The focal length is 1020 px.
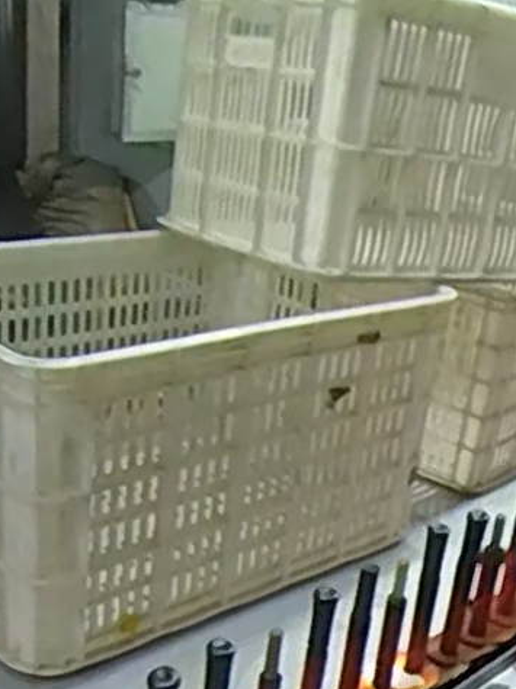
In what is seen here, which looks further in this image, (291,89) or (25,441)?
(291,89)

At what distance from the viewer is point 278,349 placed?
36.41 inches

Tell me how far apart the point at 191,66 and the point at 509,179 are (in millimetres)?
364

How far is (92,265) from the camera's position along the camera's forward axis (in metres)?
1.174

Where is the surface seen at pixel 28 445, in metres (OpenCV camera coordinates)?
(-0.179, 0.079, 0.784)

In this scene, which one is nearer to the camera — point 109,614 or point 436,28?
point 109,614

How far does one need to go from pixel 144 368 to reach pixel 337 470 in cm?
30.4

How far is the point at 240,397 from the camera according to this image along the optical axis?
90.7cm

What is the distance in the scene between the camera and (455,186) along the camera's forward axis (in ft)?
3.563

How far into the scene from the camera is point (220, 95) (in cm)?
111.4

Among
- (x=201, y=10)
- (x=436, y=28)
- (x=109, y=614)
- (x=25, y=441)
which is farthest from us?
(x=201, y=10)

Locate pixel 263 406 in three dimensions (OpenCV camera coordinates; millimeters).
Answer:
(5, 57, 934)

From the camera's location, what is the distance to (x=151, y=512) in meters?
0.879

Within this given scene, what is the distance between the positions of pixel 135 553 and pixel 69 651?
10.3cm

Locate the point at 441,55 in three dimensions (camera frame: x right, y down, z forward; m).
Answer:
(0.175, -0.273, 1.029)

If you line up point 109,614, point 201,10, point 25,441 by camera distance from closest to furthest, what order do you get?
point 25,441 → point 109,614 → point 201,10

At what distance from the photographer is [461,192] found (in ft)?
3.589

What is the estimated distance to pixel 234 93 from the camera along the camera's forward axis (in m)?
1.102

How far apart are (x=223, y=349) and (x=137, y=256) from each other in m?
0.373

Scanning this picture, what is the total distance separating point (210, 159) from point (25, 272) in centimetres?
23.4

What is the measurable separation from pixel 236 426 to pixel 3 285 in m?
0.338

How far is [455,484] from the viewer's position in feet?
4.235

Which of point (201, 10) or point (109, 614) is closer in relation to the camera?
point (109, 614)
